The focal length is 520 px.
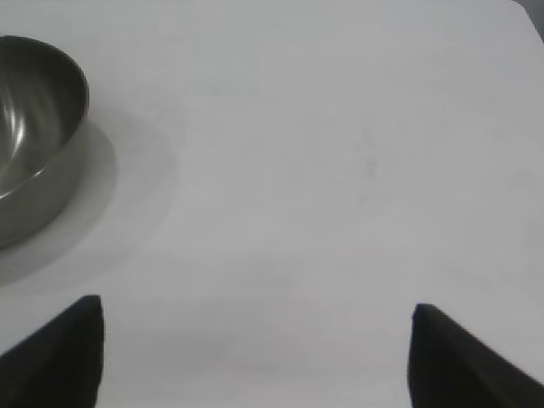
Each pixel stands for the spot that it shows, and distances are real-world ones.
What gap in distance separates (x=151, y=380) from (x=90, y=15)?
485 millimetres

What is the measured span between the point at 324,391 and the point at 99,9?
545 millimetres

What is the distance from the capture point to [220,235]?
0.418m

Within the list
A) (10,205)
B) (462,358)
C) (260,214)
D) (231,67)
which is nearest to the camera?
(462,358)

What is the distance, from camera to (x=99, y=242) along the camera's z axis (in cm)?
41.5

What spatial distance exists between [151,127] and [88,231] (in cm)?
13.0

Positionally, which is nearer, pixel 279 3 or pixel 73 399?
pixel 73 399

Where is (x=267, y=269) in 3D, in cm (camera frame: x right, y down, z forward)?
(-0.4, 4.9, 39.7)

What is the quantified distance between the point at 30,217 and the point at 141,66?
25.5 cm

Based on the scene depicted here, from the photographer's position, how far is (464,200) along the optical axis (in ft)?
1.440

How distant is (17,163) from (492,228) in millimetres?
404

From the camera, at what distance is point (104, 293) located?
1.262 ft

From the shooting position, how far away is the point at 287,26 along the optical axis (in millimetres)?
621

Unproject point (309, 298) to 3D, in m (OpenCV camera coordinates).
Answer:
(0.027, 0.068, 0.380)

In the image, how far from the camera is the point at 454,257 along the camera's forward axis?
0.401 m

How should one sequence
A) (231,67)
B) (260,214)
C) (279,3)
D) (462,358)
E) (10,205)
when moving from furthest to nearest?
1. (279,3)
2. (231,67)
3. (260,214)
4. (10,205)
5. (462,358)

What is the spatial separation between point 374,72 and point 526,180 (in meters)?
0.192

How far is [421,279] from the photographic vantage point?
15.34 inches

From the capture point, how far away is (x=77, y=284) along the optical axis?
1.280 ft

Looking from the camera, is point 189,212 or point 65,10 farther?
point 65,10

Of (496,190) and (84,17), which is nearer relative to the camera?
(496,190)

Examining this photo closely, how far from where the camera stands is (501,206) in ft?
1.425

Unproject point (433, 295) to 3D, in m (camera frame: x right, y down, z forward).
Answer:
(0.115, 0.066, 0.380)
